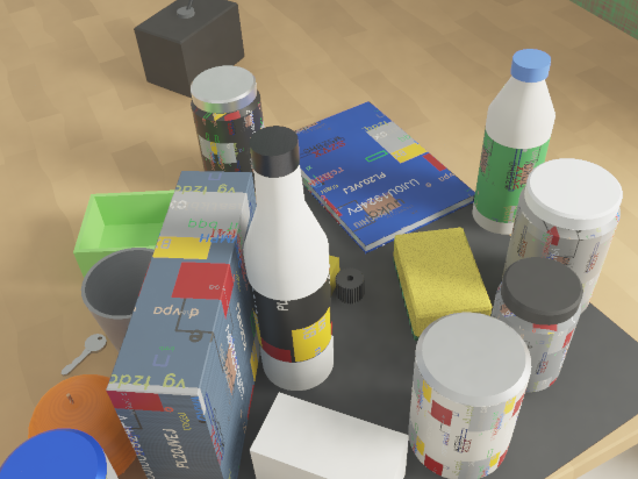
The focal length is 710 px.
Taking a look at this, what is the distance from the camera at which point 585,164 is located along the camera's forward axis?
56.8 cm

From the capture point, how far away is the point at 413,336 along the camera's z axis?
610 mm

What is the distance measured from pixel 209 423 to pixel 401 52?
2.092ft

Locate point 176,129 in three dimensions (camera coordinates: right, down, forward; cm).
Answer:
(-16.9, -13.0, 84.1)

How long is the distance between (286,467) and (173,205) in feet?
0.664

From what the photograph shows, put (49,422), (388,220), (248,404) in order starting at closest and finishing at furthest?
(49,422) → (248,404) → (388,220)

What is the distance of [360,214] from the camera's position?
2.310 feet

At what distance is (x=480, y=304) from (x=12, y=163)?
0.551 m

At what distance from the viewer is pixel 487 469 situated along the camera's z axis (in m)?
0.508

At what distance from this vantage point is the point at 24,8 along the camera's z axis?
107.4 centimetres

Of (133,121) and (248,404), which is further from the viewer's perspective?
(133,121)

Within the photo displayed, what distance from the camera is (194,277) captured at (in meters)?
0.469

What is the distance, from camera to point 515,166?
2.078 feet

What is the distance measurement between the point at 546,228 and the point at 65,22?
2.604 feet

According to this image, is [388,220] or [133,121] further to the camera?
[133,121]

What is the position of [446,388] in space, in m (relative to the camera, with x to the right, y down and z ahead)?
(0.080, 0.094, 0.448)

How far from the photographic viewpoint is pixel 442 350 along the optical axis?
467 millimetres

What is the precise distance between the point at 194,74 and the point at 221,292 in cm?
48.1

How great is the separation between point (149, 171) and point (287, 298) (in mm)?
357

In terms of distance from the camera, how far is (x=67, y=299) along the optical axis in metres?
0.662

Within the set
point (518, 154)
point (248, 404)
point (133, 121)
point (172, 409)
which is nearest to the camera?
point (172, 409)

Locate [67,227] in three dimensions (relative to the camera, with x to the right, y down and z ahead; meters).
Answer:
(-0.260, -0.013, 0.731)
